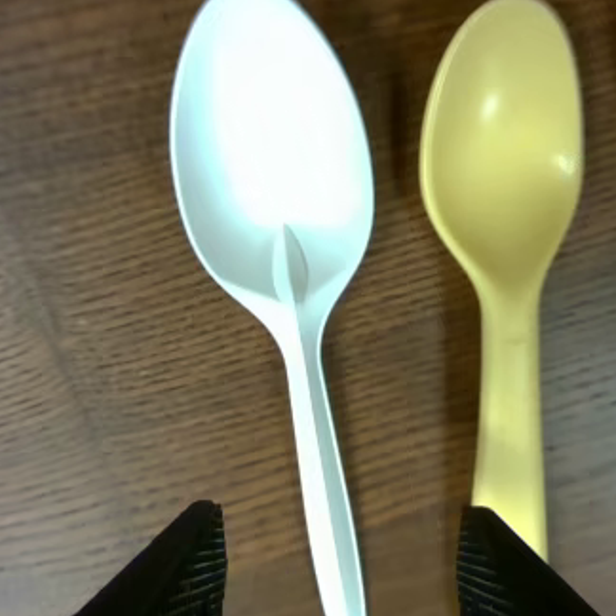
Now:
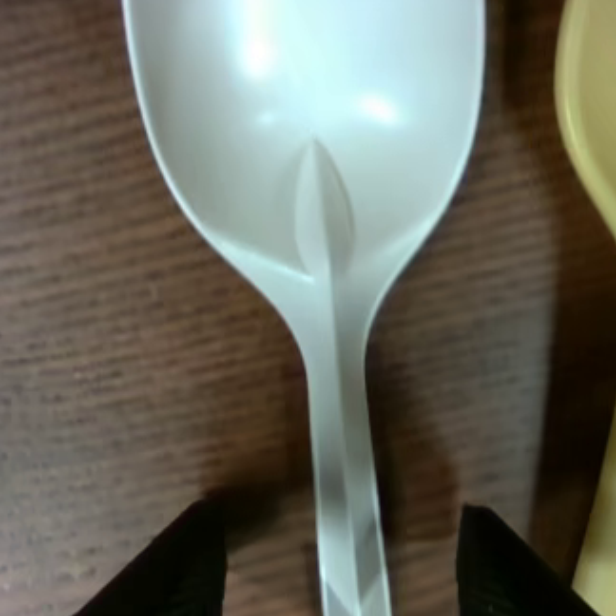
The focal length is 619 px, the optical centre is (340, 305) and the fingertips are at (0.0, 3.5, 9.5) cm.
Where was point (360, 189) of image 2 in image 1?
[310, 251]
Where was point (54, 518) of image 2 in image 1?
[128, 468]
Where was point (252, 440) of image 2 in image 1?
[254, 410]
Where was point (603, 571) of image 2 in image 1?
[488, 484]
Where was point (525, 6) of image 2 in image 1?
[405, 137]
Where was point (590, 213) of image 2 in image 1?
[450, 257]
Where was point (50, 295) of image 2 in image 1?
[125, 323]
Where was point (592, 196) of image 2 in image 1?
[448, 247]
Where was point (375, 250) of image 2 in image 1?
[320, 287]
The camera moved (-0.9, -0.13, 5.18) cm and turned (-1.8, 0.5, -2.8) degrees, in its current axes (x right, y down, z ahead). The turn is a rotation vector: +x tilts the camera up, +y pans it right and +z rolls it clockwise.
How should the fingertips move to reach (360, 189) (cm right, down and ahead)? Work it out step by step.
In image 1: (310, 251)
Lens distortion: small
Without the rotation = (310, 251) rotated by (1.8, -0.5, 2.8) degrees = (308, 230)
Shift in x = 308 − 360 = -52 px
Pixels from centre = 308 − 340 = -32 px
Depth = (focal length × move right − pixels from centre × move ahead) / shift = (619 × (-0.9) − (-32) × 5.18) / (-52) = (-557.1 − (-165.76)) / (-52) = -391.34 / (-52) = 7.5 cm
Right of the camera = (x − centre x) × depth / focal length = (360 − 340) × 7.5 / 619 = 0.2 cm
Down from the camera = (y − centre y) × depth / focal length = (189 − 305) × 7.5 / 619 = -1.4 cm
From the fingertips = (right, down, depth) − fingertips = (0.2, -1.4, 7.5) − (0.0, 3.5, 9.5) = (0.2, -4.9, -2.0) cm
Between the fingers? no
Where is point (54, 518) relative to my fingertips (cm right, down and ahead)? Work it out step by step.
In image 1: (128, 468)
Lens distortion: small
Without the rotation = (128, 468) rotated by (1.8, -0.5, 2.8) degrees = (116, 437)
Shift in y = 437 − 518 = -81 px
Pixels from centre = 437 − 305 = 132 px
Depth = (focal length × move down − pixels from centre × move ahead) / shift = (619 × (-0.13) − 132 × 5.18) / (-81) = (-80.47 − 683.76) / (-81) = -764.23 / (-81) = 9.4 cm
Right of the camera = (x − centre x) × depth / focal length = (54 − 340) × 9.4 / 619 = -4.3 cm
Down from the camera = (y − centre y) × depth / focal length = (518 − 305) × 9.4 / 619 = 3.2 cm
From the fingertips = (right, down, depth) − fingertips = (-4.3, 3.2, 9.4) − (0.0, 3.5, 9.5) = (-4.3, -0.3, -0.1) cm
Between the fingers? maybe
